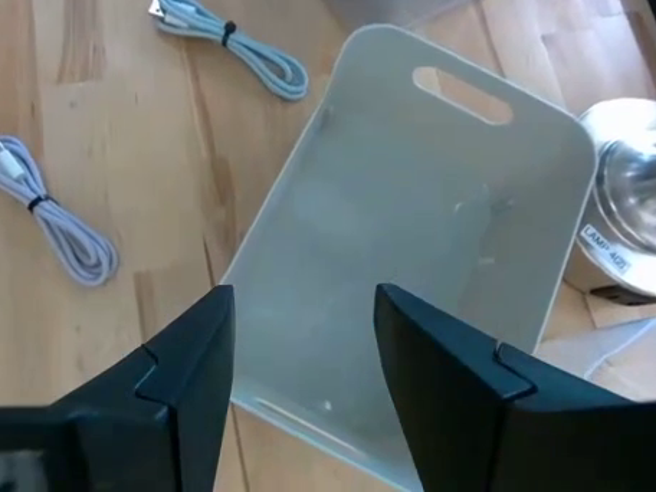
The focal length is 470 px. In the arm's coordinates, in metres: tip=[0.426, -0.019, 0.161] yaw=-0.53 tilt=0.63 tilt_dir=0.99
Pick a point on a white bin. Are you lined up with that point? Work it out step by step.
White bin: at (432, 248)
Where the gripper would land if it went straight down: (280, 341)
Gap right in the image ~ 0.094 m
Gap up in the image ~ 0.056 m
Image right, in the arm's axes = (cos(yaw), sin(yaw)) = (cos(-0.53), sin(-0.53)) = (0.863, -0.506)
Image up, in the arm's axes = (-sin(yaw), cos(yaw)) = (0.506, 0.863)
Move = gap right * image right + gap up * image up = 0.094 * (0.863, -0.506) + 0.056 * (0.506, 0.863) = (0.109, 0.001) m
Goal = tip + move = (0.426, -0.019) + (0.109, 0.001) = (0.535, -0.018) m
Distance to move = sqrt(0.109**2 + 0.001**2) = 0.109 m
Lined up (within 0.02 m)? 0.109 >= 0.02, so no
